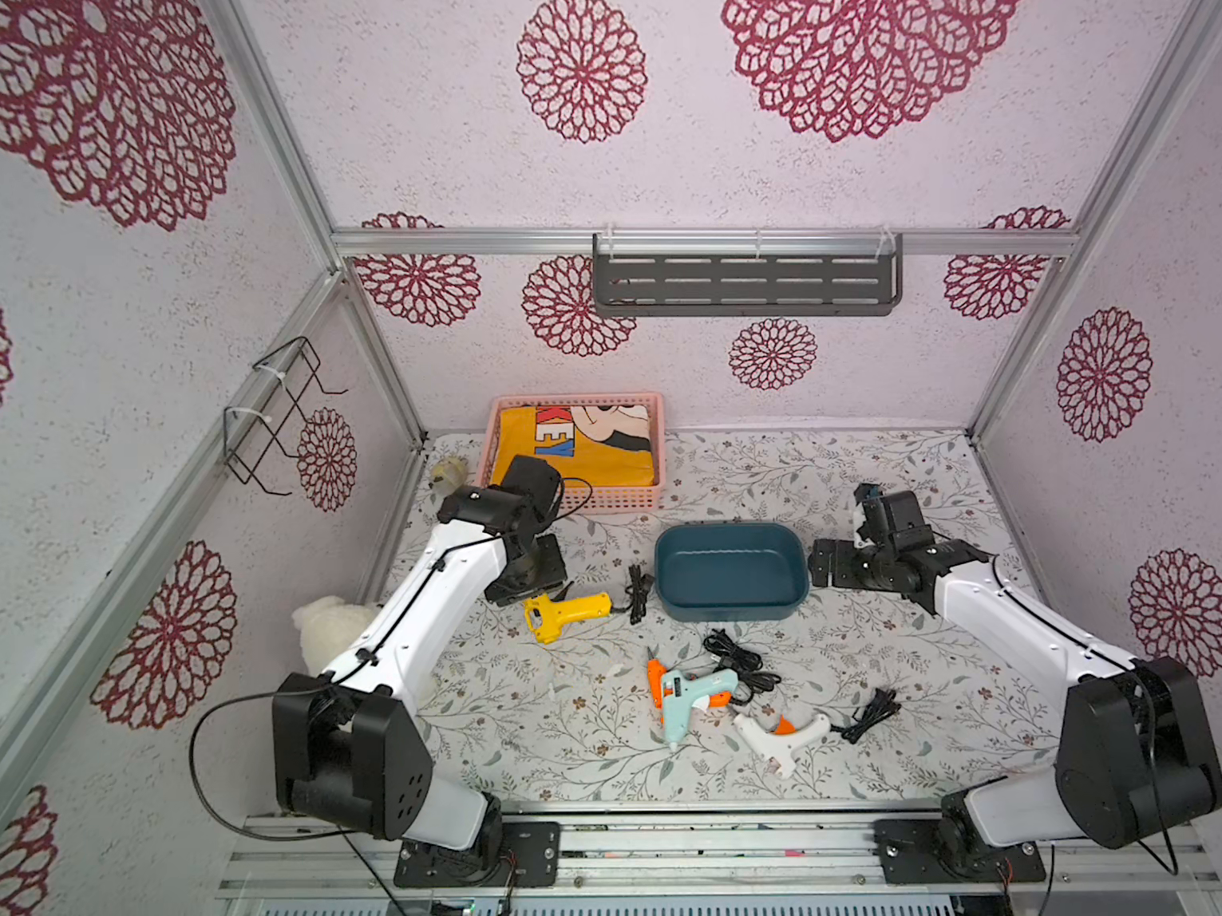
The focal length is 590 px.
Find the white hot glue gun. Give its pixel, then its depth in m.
(777, 748), 0.827 m
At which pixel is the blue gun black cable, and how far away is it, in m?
(748, 667), 0.891 m
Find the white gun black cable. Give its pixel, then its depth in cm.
(883, 704), 86.8 cm
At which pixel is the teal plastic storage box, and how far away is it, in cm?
(701, 571), 103.1 cm
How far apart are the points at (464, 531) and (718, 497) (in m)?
0.65
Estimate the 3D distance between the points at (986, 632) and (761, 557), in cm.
49.9
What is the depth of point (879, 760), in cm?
83.5
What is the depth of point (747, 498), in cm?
113.8
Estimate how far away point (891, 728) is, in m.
0.86
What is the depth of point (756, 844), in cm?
77.6
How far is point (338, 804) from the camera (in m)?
0.43
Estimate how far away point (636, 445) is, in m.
1.12
